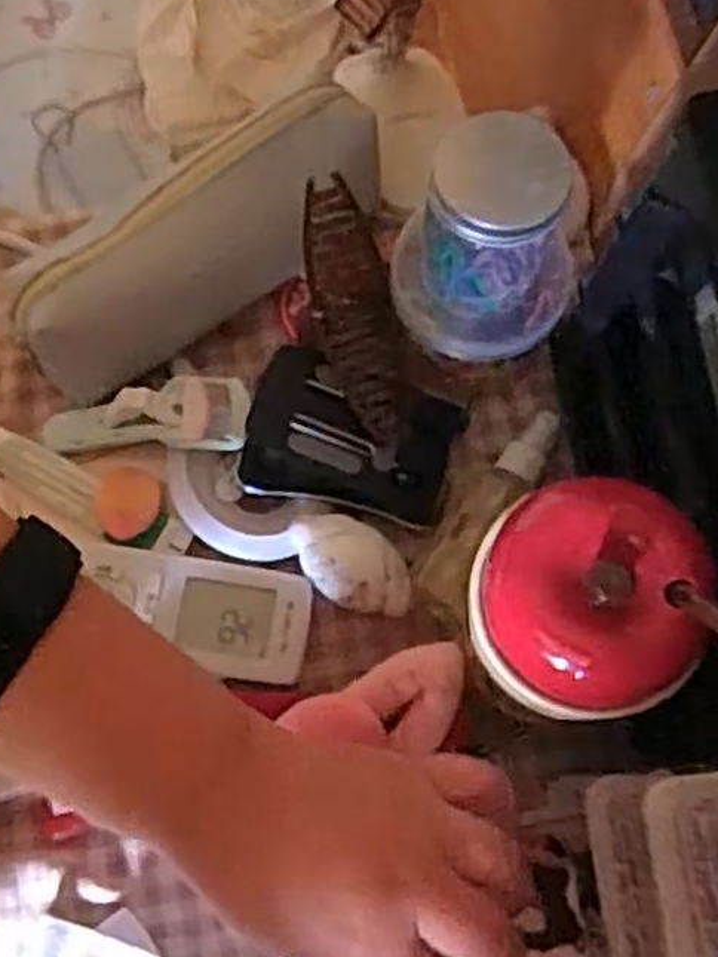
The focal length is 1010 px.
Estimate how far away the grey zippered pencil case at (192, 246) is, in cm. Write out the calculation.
Edge pixels: (26, 350), (375, 123)
Actual size ≈ 20.3 cm
Apparent size = √((375 - 26)² + (350 - 123)²) = 416 px
Distance from the camera = focal length · actual size / apparent size = 1010 · 20.3 / 416 = 49.3 cm
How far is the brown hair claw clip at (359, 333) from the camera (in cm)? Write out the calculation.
Edge pixels: (334, 174), (385, 454)
Actual size ≈ 13.6 cm
Apparent size = √((385 - 334)² + (454 - 174)²) = 285 px
Distance from the camera = focal length · actual size / apparent size = 1010 · 13.6 / 285 = 48.2 cm
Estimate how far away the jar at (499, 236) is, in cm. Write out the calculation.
Edge pixels: (489, 111), (489, 363)
Actual size ≈ 10.9 cm
Apparent size = 363 - 111 = 252 px
Distance from the camera = focal length · actual size / apparent size = 1010 · 10.9 / 252 = 43.7 cm
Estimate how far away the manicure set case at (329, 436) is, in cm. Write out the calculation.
Edge pixels: (248, 411), (447, 471)
Actual size ≈ 10.0 cm
Apparent size = √((447 - 248)² + (471 - 411)²) = 208 px
Distance from the camera = focal length · actual size / apparent size = 1010 · 10.0 / 208 = 48.6 cm
